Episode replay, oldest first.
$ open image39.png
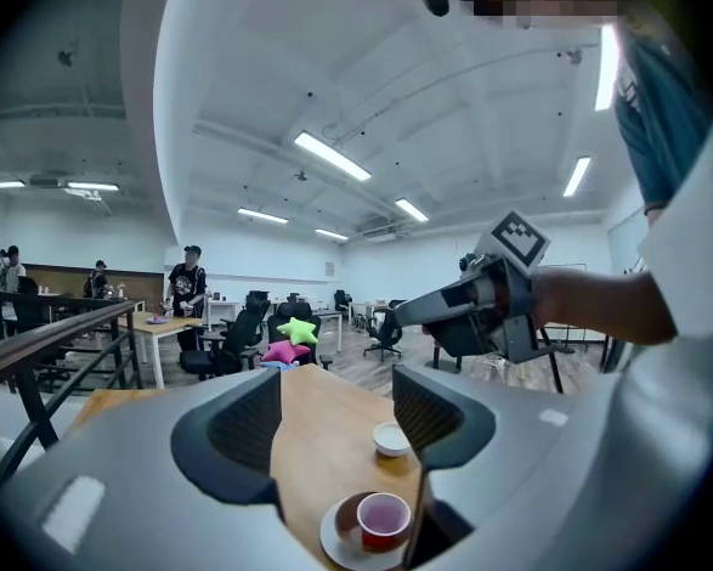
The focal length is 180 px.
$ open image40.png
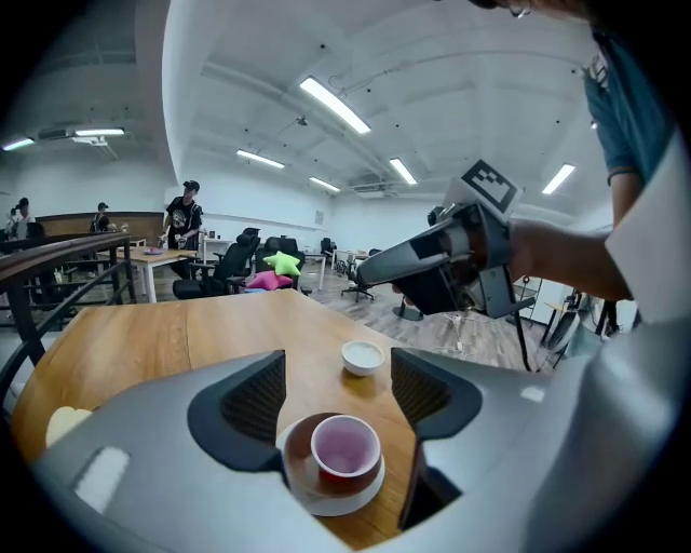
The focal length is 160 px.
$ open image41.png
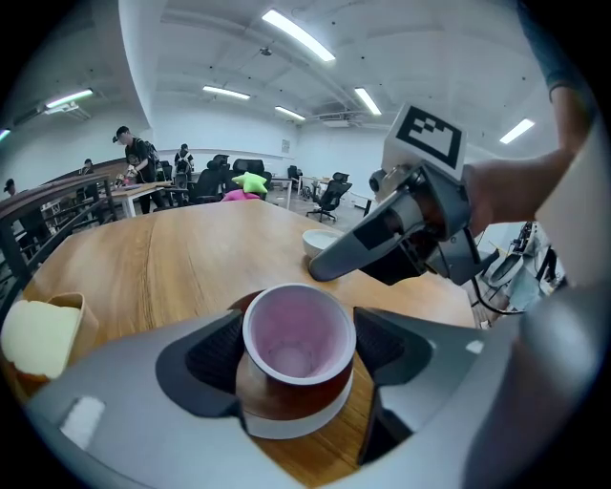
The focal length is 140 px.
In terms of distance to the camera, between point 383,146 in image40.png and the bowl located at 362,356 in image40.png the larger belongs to point 383,146 in image40.png.
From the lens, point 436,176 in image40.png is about 4.1 m away.
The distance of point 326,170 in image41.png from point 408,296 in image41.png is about 6.1 m.
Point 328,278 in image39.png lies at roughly 7.0 m from the camera.
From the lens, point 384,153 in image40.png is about 3.9 m away.
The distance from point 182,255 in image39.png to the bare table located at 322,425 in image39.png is 5.6 m.
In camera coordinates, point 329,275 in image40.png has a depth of 5.1 m.
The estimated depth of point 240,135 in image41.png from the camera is 4.3 m.
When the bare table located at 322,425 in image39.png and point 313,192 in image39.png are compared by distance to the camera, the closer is the bare table located at 322,425 in image39.png.
